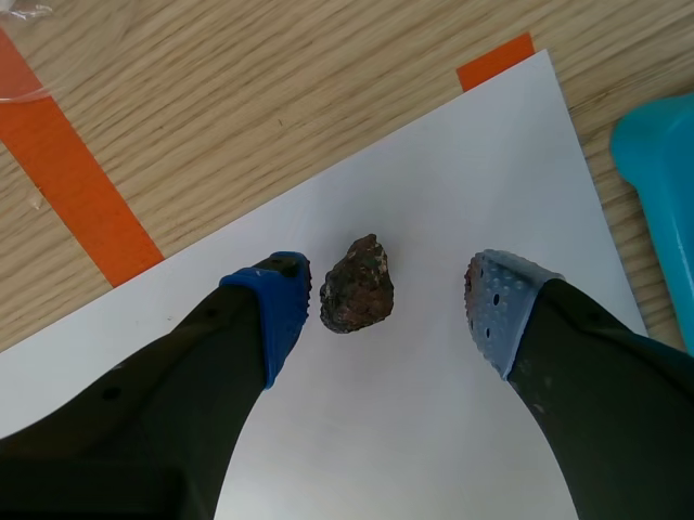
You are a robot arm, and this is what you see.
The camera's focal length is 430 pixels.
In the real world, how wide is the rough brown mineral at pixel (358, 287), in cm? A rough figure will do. Approximately 2cm
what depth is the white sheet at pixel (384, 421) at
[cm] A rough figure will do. Approximately 14cm
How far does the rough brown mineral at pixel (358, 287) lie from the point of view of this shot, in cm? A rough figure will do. Approximately 11cm
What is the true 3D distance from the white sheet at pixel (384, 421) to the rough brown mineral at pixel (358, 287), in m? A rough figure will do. Approximately 0.06m
